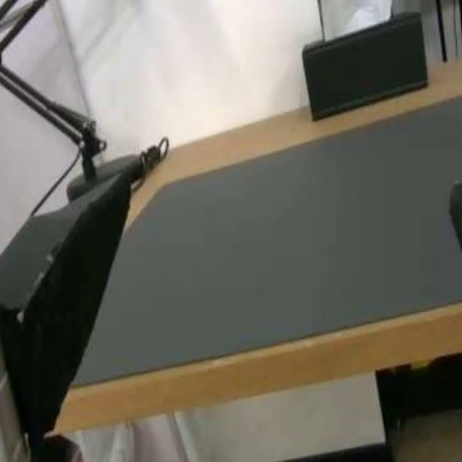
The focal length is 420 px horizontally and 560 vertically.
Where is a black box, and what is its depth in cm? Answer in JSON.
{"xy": [358, 69], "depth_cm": 67.5}
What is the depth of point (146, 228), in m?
0.53
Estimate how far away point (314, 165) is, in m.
0.52
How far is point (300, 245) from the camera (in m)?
0.37
